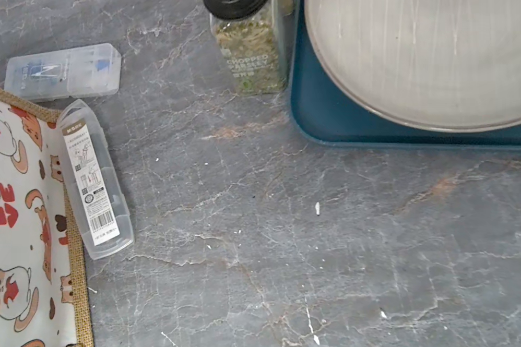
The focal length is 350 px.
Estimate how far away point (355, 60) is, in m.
0.26
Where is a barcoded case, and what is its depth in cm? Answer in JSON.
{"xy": [96, 180], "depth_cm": 31.1}
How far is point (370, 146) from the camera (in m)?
0.25
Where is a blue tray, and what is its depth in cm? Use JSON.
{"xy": [487, 138], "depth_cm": 23.9}
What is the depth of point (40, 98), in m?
0.35
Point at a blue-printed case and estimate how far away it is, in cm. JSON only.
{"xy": [62, 73], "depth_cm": 33.6}
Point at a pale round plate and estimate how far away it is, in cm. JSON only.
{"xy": [480, 5], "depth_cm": 24.5}
